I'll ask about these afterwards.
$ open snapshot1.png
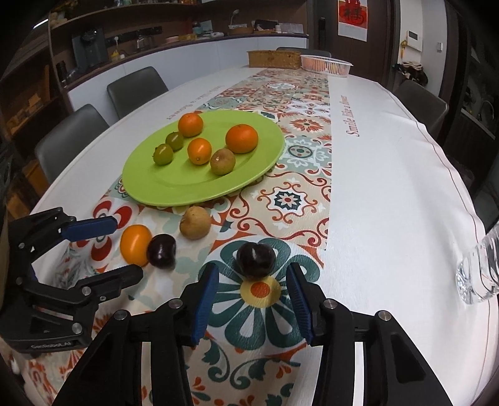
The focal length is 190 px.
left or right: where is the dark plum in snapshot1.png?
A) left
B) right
A)

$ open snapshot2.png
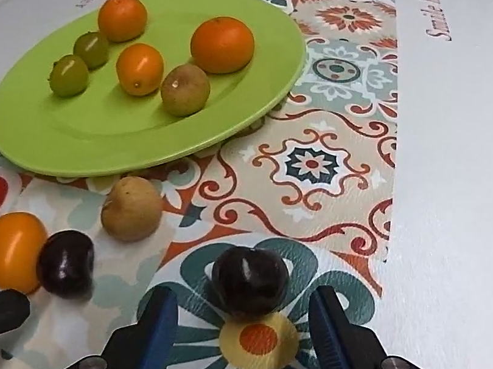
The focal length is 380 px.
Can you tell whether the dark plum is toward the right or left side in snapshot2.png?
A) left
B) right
A)

